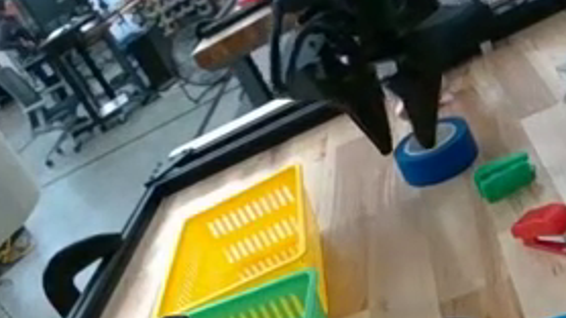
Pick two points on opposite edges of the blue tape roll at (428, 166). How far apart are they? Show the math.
Physical size ≈ 6.0 cm
Edge pixels: (400, 171), (471, 135)
Apparent size = √((471 − 400)² + (171 − 135)²) = 80 px
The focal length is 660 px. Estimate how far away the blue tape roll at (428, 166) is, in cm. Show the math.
Depth = focal length × physical size / apparent size = 660 × 6.0 / 80 = 49.5 cm
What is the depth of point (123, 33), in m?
4.268
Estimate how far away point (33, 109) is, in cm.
452.3
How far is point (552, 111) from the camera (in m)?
0.514
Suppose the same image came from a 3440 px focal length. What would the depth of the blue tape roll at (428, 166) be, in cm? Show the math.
Depth = focal length × physical size / apparent size = 3440 × 6.0 / 80 = 258.0 cm
